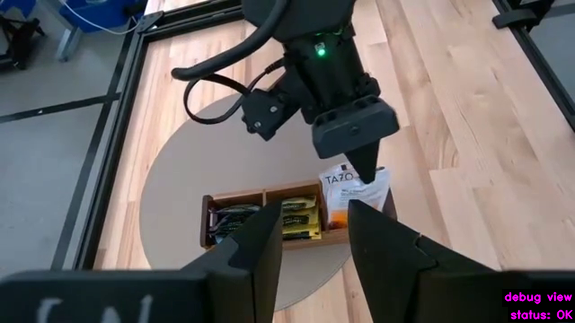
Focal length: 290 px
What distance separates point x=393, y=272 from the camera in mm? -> 69 mm
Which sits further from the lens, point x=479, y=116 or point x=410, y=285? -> point x=479, y=116
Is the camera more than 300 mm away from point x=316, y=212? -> yes
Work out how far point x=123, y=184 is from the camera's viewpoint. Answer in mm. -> 518 mm
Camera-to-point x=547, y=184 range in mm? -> 368 mm
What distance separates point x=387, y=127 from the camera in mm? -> 183 mm
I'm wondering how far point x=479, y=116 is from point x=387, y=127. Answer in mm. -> 336 mm
